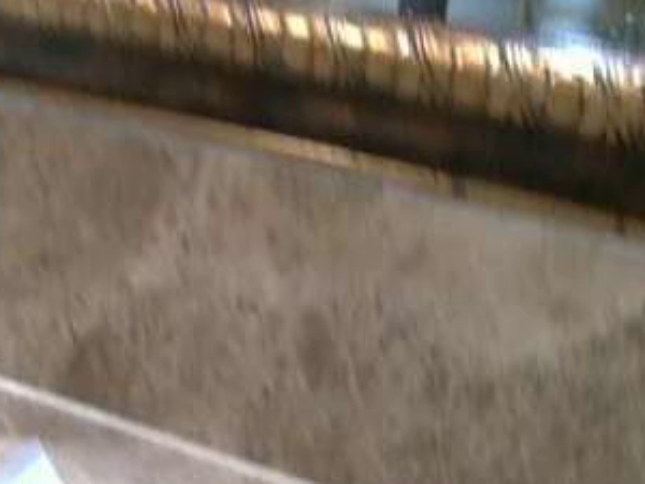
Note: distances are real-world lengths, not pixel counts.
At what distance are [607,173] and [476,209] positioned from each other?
0.182 ft

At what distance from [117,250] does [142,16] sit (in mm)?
93

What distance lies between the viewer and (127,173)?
0.365m

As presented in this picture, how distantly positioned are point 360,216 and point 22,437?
191 millimetres

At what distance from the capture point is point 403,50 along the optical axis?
0.322 meters

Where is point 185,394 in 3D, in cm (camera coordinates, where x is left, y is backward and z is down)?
(7.4, -36.8, 6.2)

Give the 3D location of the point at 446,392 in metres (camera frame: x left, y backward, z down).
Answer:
(-0.059, -0.342, 0.055)

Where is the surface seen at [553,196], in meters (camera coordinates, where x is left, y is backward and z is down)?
(-0.103, -0.329, -0.014)

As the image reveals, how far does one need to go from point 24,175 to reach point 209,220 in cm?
11.0

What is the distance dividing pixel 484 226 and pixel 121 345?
0.194m

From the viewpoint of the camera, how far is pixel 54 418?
368mm

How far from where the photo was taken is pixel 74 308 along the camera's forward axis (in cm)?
37.8

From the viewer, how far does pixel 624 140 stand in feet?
1.020

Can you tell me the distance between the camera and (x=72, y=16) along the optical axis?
35.2 centimetres

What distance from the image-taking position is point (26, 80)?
0.376m

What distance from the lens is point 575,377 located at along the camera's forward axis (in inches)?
13.02

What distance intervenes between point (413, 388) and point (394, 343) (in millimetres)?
19

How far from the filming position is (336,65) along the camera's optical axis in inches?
12.95
